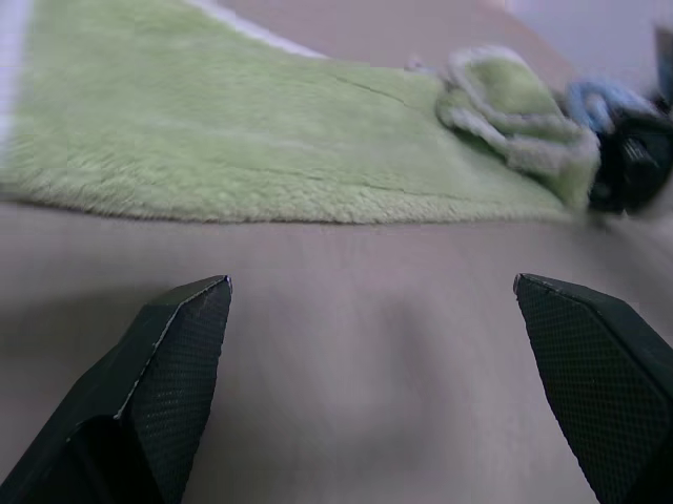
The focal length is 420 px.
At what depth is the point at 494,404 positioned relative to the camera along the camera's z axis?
13.9 cm

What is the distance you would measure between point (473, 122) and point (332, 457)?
8.27 inches

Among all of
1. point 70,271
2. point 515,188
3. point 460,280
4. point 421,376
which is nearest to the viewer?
point 70,271

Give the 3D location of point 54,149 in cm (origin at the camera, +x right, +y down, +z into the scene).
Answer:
(-8.0, -3.0, 11.6)

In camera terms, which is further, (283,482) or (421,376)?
(421,376)

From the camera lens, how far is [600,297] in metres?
0.079

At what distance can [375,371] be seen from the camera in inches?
4.98

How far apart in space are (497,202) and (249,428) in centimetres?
17.7

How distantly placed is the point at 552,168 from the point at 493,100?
5.9 cm

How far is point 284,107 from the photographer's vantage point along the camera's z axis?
0.188 m

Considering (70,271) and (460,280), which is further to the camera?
(460,280)

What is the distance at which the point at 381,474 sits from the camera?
0.107m

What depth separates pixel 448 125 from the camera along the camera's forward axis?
25.2cm

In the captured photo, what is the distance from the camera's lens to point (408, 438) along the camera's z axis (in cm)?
11.7

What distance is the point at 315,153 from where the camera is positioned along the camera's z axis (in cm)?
17.3

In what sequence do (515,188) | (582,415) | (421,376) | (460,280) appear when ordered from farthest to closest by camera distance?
(515,188)
(460,280)
(421,376)
(582,415)

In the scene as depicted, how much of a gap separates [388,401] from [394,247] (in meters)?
0.064

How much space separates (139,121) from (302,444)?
116mm

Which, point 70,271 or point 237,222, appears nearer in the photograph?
point 70,271

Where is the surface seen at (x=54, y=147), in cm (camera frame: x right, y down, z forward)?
(-8.1, -3.0, 11.7)

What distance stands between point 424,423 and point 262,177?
9.8cm

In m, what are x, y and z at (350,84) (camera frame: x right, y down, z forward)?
(0.008, -0.095, 0.231)

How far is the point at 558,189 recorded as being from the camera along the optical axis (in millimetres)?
250
